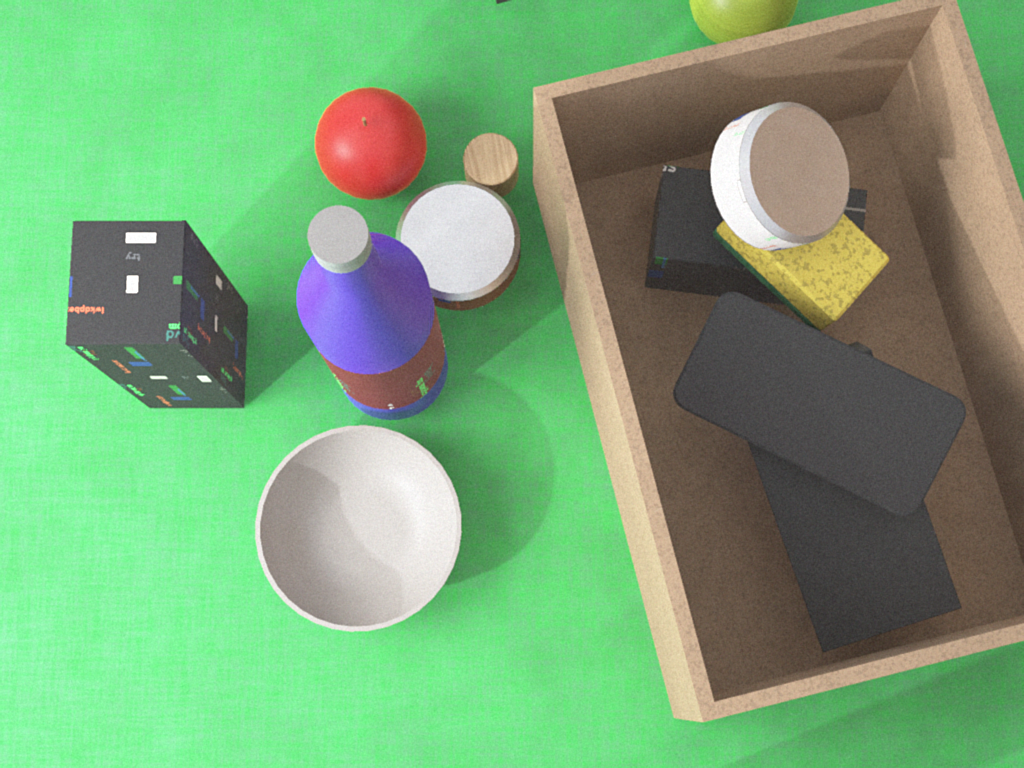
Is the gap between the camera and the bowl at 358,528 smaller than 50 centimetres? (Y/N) N
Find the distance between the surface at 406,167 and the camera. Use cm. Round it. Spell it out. one hundred one centimetres
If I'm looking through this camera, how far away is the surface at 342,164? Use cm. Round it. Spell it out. one hundred centimetres
